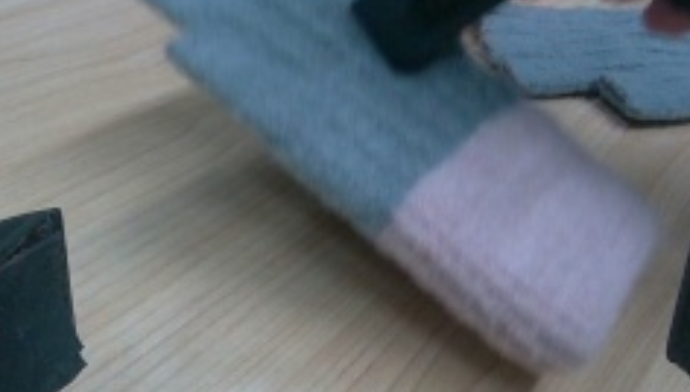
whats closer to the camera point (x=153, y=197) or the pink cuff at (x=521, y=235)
the pink cuff at (x=521, y=235)
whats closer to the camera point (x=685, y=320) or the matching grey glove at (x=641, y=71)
point (x=685, y=320)
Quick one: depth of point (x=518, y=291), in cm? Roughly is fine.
15 centimeters
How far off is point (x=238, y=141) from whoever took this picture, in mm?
227 millimeters
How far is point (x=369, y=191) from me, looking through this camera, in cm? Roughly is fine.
15 centimeters
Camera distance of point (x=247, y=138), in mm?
230 millimeters
